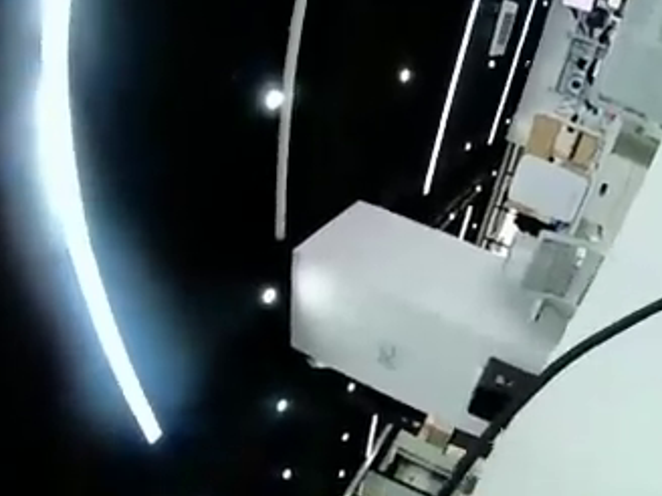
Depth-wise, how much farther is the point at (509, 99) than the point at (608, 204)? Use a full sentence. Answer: Behind the point at (608, 204), at a greater camera distance, sits the point at (509, 99), by 2.87 m.
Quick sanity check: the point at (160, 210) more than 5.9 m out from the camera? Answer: No
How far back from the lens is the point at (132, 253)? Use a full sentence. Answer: The point at (132, 253) lies at roughly 2.37 m from the camera.
